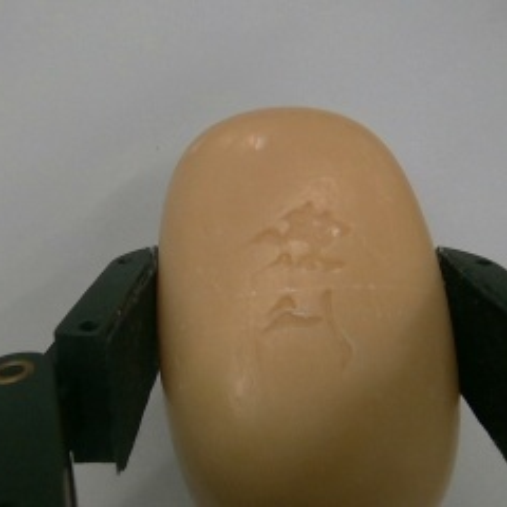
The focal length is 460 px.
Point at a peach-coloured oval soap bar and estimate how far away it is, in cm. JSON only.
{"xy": [309, 377], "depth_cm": 7.1}
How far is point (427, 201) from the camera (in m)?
0.157
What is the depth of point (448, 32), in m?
0.191
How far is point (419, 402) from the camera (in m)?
0.074
